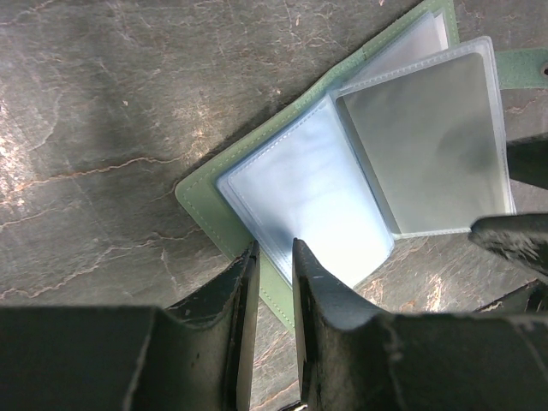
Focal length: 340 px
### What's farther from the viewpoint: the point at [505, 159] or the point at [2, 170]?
The point at [505, 159]

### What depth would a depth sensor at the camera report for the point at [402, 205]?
170 mm

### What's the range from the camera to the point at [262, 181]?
139 mm

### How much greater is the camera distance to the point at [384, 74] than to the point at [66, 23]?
37 mm

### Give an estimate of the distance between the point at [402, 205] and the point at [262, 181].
77 mm

